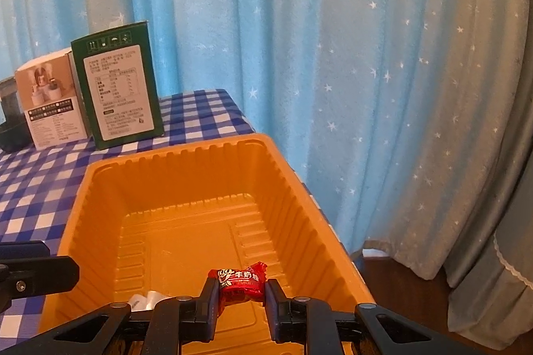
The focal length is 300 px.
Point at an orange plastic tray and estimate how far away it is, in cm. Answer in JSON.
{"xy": [90, 194], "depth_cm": 27.7}
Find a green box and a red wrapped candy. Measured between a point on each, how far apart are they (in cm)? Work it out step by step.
Green box: pixel (120, 94), depth ~ 42.6 cm
Red wrapped candy: pixel (242, 282), depth ~ 14.2 cm
Difference across the image ~ 29.6 cm
Depth difference = 42.6 - 14.2 = 28.4 cm
Distance = sqrt(difference across the image**2 + depth difference**2) = sqrt(29.6**2 + 28.4**2) = 41.0 cm
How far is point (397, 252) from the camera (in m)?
1.143
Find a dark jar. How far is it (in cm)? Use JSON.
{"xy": [6, 118], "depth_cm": 50.3}
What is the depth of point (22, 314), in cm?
22.9
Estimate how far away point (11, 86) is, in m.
0.464
